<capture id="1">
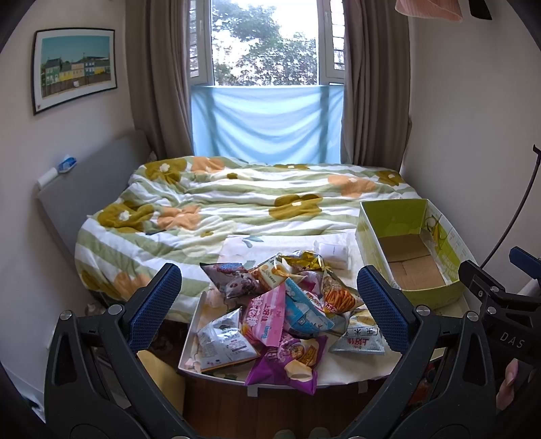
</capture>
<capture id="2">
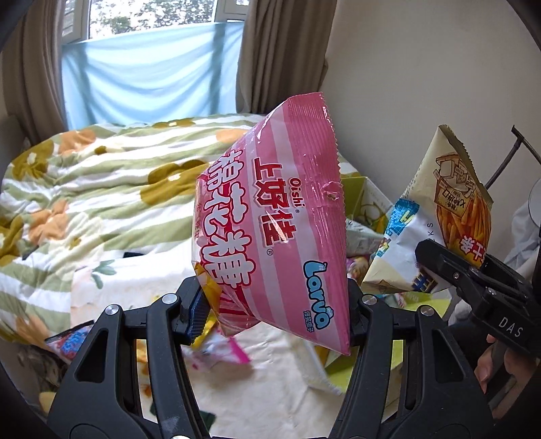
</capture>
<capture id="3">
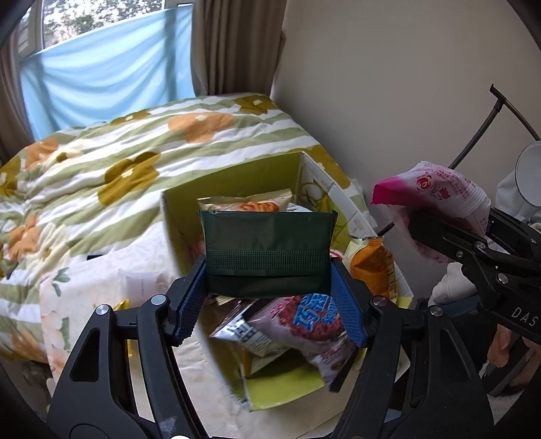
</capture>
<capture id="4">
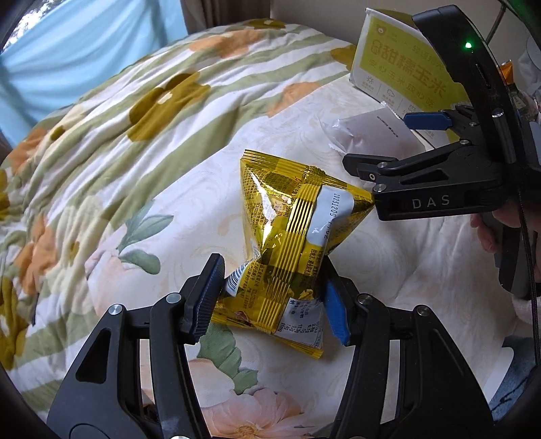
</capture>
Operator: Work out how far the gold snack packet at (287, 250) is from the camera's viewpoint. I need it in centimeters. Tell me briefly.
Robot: Approximately 9.2 centimetres.
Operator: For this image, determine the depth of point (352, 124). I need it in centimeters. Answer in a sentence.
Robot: The depth is 17.4 centimetres.
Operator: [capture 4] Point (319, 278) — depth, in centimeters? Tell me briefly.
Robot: Around 9.9 centimetres.
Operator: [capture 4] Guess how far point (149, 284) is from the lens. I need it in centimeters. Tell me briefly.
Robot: Maybe 14.2 centimetres.
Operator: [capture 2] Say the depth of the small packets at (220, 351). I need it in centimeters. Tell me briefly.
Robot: Somewhere near 24.4 centimetres.
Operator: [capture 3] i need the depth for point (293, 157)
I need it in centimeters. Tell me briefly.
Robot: Maybe 36.6 centimetres.
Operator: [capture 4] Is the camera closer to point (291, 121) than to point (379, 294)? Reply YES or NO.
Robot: NO
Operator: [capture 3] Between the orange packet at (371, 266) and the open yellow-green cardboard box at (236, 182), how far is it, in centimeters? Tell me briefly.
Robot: Somewhere around 23.2 centimetres.
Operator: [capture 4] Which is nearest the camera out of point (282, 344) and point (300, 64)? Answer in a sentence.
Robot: Point (282, 344) is closer.
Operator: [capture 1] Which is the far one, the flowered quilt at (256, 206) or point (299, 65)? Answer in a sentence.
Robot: That's point (299, 65).
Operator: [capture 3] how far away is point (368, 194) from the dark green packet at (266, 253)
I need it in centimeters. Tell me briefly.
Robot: Looks like 85.8 centimetres.
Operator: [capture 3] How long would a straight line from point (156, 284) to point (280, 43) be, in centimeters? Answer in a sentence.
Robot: They're about 143.5 centimetres apart.
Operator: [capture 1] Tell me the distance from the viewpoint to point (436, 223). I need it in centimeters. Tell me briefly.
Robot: 43.0 centimetres, roughly.
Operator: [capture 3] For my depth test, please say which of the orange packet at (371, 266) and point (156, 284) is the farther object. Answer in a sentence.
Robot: That's point (156, 284).
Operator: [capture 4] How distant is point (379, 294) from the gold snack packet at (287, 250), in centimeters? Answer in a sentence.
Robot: It's about 10.6 centimetres.
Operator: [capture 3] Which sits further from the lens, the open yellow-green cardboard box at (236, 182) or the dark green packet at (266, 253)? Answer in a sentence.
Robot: The open yellow-green cardboard box is the more distant one.
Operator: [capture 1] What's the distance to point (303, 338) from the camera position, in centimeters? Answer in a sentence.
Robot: It's roughly 34.4 centimetres from the lens.
